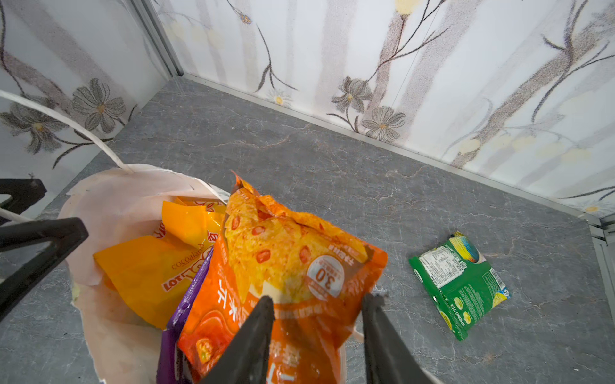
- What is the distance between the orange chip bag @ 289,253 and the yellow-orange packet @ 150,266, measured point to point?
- ~19.0cm
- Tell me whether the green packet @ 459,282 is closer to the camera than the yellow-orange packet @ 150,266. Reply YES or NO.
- NO
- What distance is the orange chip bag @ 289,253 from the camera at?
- ~10.5cm
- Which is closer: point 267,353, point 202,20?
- Point 267,353
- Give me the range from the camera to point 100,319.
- ~16.2cm
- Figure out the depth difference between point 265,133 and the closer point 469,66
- ~14.4cm
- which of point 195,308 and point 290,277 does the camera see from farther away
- Point 195,308
